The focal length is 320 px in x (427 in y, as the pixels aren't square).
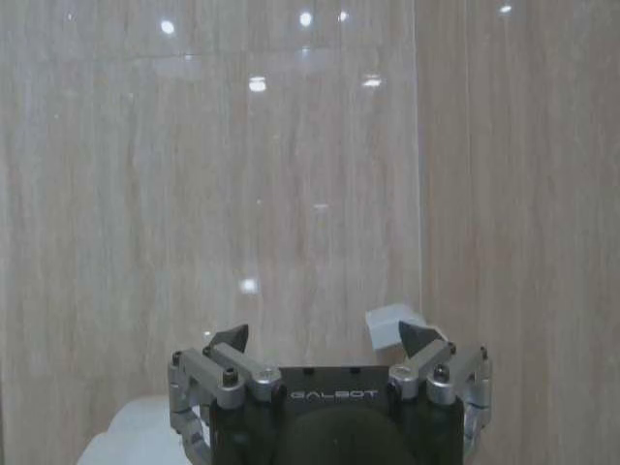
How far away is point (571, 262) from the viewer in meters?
0.323

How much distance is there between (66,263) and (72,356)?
0.570 feet

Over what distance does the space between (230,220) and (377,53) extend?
0.478m

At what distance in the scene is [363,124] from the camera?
77.8cm

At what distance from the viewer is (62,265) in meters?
0.768

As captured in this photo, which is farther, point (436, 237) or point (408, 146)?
point (408, 146)

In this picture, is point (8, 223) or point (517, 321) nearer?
point (517, 321)

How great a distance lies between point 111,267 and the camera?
2.521 ft

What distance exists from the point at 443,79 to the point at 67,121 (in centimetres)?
89.1

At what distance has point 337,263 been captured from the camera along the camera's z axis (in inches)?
30.50

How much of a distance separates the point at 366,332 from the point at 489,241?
0.366 meters

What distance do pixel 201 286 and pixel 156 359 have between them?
17.2cm

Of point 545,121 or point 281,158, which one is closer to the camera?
point 545,121

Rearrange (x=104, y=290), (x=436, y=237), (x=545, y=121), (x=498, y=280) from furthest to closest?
(x=104, y=290)
(x=436, y=237)
(x=498, y=280)
(x=545, y=121)

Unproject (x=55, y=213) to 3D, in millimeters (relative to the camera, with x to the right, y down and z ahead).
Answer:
(-647, -40, 773)

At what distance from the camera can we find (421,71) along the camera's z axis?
747 millimetres

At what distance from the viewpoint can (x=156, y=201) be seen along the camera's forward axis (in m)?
0.775

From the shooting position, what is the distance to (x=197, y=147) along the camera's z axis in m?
0.779

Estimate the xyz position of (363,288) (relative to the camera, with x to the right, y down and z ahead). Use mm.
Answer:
(120, 97, 771)

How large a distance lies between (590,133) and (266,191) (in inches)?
24.18

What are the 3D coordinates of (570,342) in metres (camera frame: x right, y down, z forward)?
(0.267, 0.084, 0.327)

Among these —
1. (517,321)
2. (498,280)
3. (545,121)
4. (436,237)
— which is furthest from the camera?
(436,237)

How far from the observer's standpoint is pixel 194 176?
778 mm
